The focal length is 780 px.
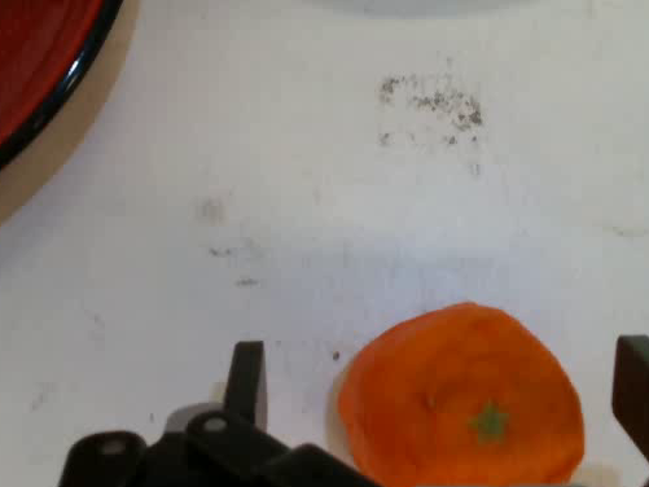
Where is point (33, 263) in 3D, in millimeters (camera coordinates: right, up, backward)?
(-92, -6, -244)

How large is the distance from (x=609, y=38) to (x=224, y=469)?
0.673 feet

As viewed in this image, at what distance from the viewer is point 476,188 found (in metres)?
0.250

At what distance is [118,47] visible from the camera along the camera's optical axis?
256 mm

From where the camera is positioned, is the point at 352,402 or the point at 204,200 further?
the point at 204,200

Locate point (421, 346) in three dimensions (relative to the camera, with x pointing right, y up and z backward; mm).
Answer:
(25, -26, -201)

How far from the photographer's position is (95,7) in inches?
8.61

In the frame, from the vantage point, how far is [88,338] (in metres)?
0.240

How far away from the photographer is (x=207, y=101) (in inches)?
10.01

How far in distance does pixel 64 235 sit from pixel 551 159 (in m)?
0.156

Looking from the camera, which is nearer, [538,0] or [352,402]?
[352,402]

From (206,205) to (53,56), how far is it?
6.7 cm

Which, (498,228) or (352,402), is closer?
(352,402)

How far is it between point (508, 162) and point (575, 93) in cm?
3.2

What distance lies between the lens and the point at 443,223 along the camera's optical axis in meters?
0.248

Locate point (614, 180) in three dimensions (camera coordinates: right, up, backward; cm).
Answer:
(9.1, 2.0, -25.1)

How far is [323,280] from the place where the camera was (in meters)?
0.244

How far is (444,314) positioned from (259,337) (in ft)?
0.192

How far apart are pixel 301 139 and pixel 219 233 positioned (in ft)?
0.133

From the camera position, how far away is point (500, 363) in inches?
7.87

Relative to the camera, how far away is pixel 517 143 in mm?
253
